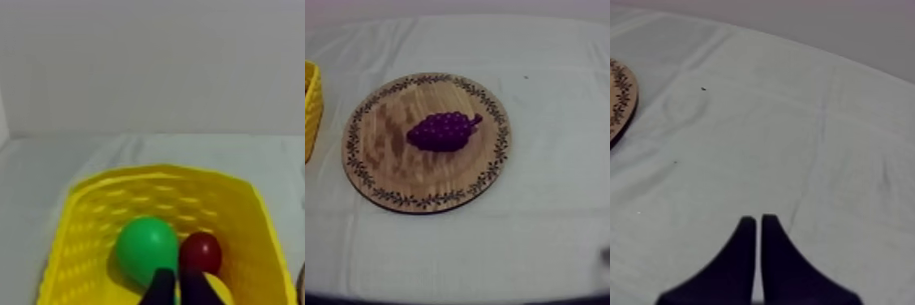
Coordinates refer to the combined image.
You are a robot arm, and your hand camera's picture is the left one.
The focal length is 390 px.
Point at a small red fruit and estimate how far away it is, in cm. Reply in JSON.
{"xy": [199, 252], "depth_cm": 38.8}
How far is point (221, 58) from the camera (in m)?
0.596
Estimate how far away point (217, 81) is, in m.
0.618
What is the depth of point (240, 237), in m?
0.371
